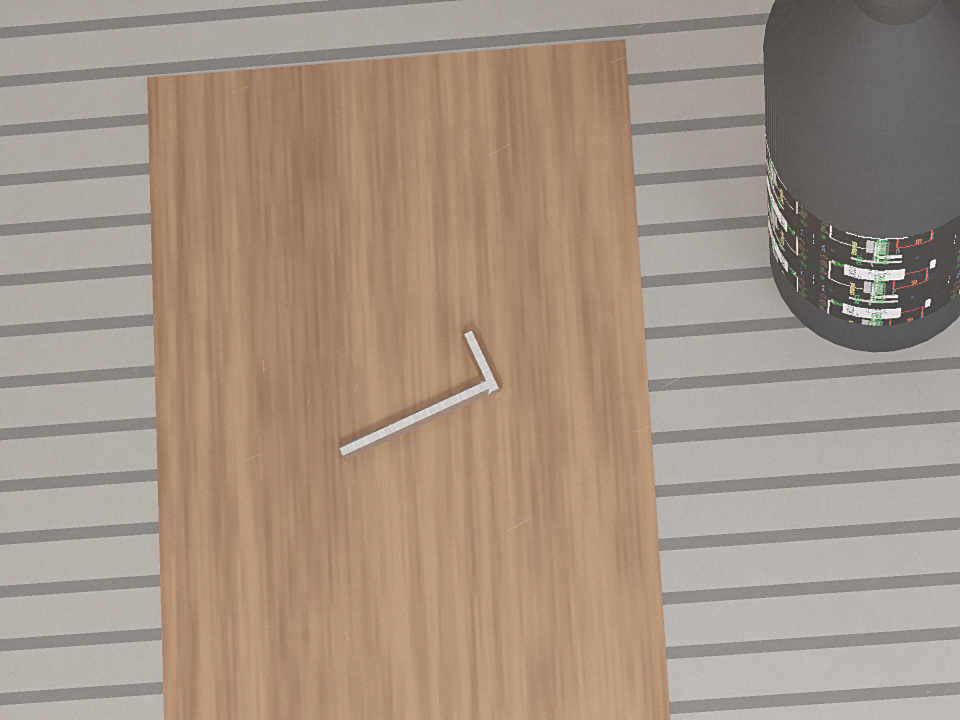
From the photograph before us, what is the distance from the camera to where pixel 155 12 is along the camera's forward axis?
57.53 inches

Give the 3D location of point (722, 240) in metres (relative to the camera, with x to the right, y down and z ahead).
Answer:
(0.100, -0.049, 1.412)

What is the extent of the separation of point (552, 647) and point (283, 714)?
0.11 m

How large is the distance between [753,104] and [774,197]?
0.14 m

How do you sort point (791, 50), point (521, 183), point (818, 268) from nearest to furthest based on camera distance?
point (791, 50), point (818, 268), point (521, 183)

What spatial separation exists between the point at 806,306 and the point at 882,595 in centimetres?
11.9

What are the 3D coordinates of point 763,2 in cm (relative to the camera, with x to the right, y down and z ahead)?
(11.9, -15.0, 143.8)

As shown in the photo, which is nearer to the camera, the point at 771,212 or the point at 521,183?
the point at 771,212

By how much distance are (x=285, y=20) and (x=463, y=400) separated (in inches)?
7.34

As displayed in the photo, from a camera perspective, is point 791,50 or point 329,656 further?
point 329,656

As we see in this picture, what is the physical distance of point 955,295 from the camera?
1353mm

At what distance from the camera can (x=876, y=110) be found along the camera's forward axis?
115.1cm

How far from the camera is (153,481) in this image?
1.41 metres

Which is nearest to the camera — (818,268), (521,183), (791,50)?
(791,50)

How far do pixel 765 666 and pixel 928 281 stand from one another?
0.17 metres

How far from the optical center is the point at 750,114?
4.676 ft

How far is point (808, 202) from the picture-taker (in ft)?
4.07

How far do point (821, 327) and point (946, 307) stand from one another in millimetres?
53

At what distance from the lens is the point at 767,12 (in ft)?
4.71

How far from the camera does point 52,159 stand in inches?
57.00

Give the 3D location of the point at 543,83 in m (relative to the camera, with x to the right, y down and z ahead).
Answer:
(0.027, -0.116, 1.436)

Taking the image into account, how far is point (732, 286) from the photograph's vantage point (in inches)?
55.37
